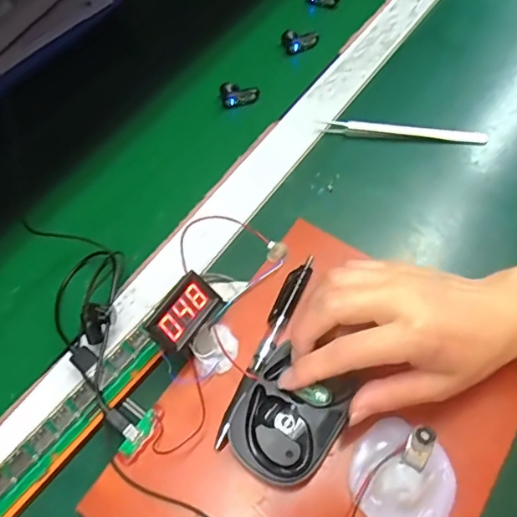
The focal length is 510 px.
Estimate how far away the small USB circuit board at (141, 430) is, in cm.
32.8
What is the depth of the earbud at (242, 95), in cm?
48.6
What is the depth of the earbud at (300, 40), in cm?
51.4
